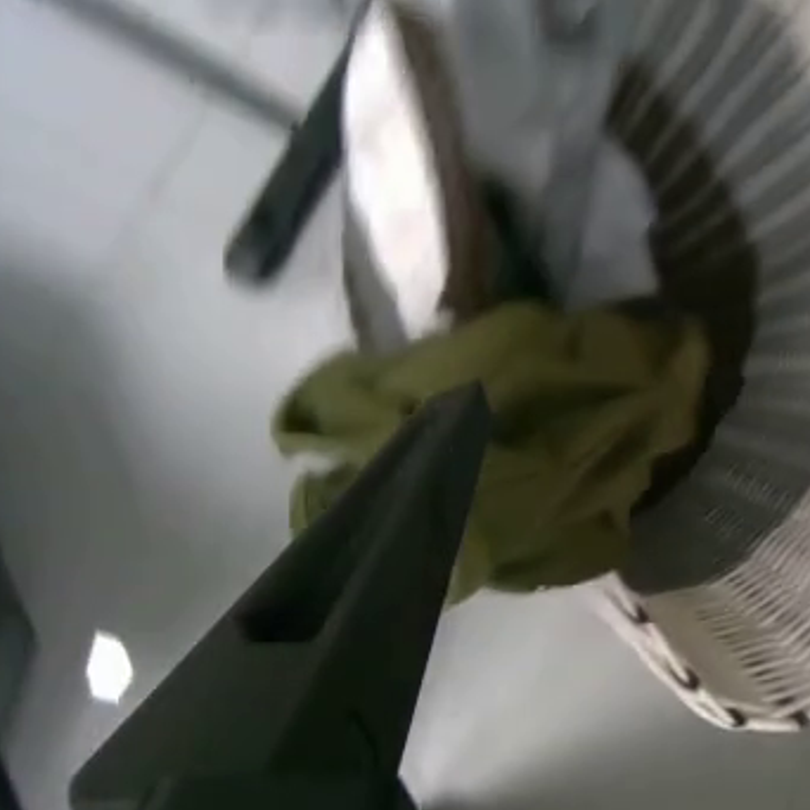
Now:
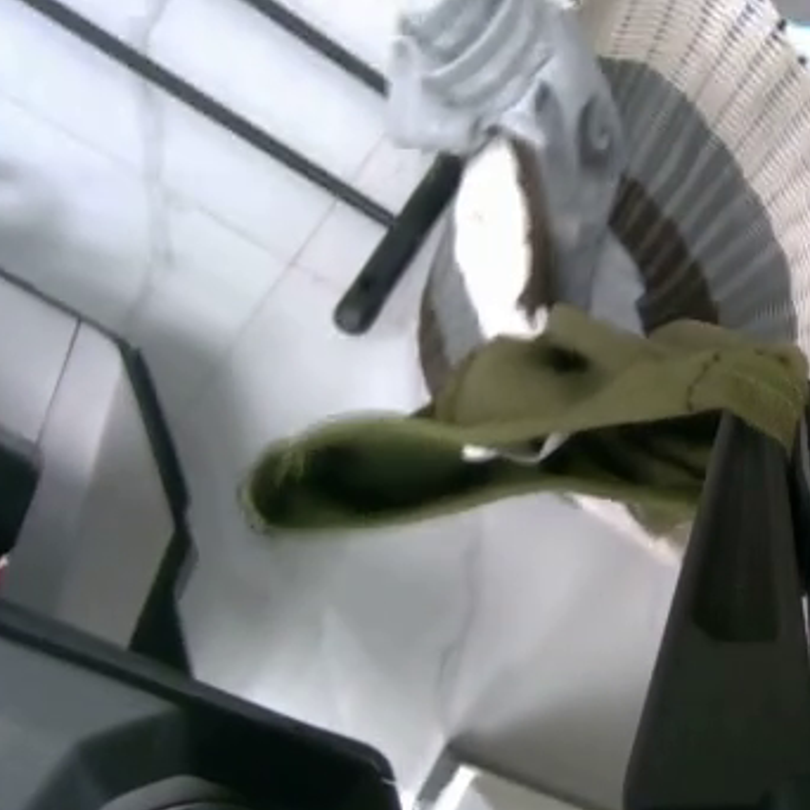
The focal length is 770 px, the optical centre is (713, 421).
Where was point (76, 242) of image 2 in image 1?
out of view
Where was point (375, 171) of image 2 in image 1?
[273, 43]
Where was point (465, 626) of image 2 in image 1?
[434, 662]
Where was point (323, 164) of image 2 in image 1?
[189, 40]
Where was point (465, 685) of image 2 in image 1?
[438, 734]
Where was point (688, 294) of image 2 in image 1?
[711, 228]
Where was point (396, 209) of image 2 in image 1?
[304, 106]
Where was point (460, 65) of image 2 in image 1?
out of view
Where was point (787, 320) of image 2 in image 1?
out of view
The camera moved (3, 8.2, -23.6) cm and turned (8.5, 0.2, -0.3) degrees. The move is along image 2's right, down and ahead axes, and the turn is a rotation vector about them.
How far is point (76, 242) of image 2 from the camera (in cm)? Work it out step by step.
Match in image 1: out of view, so can't triangulate
Estimated depth: about 76.5 cm
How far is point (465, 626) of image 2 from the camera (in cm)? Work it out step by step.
Match in image 1: (434, 662)
Lens distortion: small
Without the rotation = (434, 662) rotated by (-8.5, -0.2, 0.3) degrees = (412, 793)
Disparity in y = 793 - 626 = 167 px
Pixels from centre = 793 - 421 = 372 px
Depth = (focal length * move down - pixels from centre * move ahead) / disparity = (770 * 8.2 - 372 * (-23.6)) / 167 = (6314 - (-8779.2)) / 167 = 15093.2 / 167 = 90.4 cm
